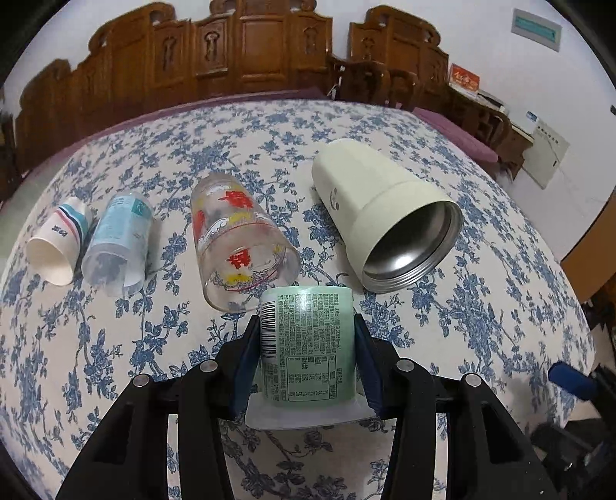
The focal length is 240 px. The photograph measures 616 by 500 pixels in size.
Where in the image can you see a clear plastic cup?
(118, 239)

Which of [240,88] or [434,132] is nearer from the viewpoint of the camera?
[434,132]

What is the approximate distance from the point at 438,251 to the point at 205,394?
0.634 ft

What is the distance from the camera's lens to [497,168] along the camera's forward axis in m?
0.866

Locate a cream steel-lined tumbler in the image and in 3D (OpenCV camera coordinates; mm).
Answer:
(385, 215), at (45, -26, 131)

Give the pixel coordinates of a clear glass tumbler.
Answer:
(243, 246)

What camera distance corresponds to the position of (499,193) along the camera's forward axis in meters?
0.345

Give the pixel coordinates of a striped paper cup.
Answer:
(60, 242)

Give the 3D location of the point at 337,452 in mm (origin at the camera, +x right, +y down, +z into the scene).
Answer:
(19, 121, 113)

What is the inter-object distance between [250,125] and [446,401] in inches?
18.13

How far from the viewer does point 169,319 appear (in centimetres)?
15.6

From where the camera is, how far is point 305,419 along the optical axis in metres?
0.116

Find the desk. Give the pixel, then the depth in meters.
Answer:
[481, 327], 0.173 meters

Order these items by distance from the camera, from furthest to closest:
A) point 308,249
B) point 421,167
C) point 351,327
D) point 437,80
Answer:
point 437,80 → point 421,167 → point 308,249 → point 351,327

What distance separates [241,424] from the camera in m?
0.119

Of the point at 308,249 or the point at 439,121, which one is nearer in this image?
the point at 308,249

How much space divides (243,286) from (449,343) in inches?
6.91

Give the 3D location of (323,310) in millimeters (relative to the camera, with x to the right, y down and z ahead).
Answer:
(7, 21, 98)

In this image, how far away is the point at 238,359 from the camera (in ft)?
0.263

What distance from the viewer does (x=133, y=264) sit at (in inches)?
5.88

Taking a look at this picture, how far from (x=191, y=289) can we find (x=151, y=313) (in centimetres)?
4.1

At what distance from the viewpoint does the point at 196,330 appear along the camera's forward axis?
0.506 feet
